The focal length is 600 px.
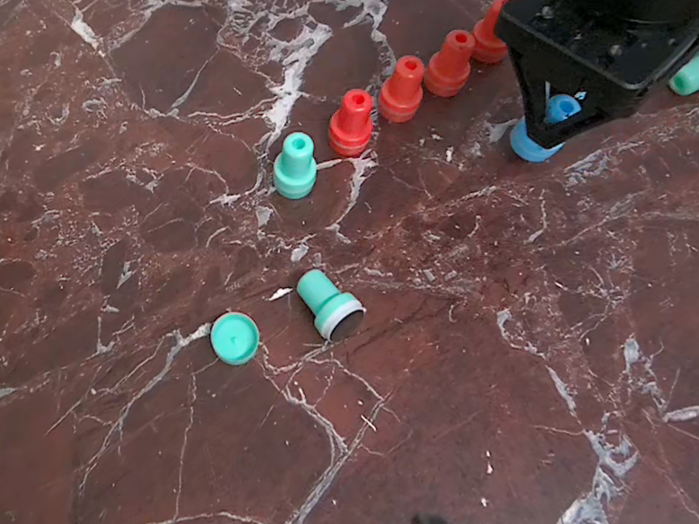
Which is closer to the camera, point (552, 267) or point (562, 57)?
point (562, 57)

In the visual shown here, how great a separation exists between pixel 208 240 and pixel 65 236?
91 millimetres

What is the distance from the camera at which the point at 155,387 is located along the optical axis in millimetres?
326

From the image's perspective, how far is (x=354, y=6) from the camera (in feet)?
1.52

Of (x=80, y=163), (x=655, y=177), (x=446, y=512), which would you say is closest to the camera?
(x=446, y=512)

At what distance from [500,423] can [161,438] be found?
0.576ft

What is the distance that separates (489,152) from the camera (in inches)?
16.77

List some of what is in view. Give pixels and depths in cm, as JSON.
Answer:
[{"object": "uncapped teal stamp", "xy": [329, 302], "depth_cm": 34.1}]

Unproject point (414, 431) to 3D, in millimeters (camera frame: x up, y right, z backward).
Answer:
(-81, 27, -346)

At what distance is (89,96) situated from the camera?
0.39 metres

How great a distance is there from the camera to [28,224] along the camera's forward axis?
1.137 feet

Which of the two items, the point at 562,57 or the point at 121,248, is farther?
the point at 121,248

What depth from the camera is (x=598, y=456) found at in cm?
36.0

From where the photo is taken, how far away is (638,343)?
15.35 inches

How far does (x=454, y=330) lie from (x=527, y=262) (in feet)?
0.20

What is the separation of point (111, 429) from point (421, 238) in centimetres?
20.9

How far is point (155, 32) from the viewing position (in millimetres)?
425

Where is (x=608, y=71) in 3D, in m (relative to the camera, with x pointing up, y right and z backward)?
(0.077, 0.102, -0.291)
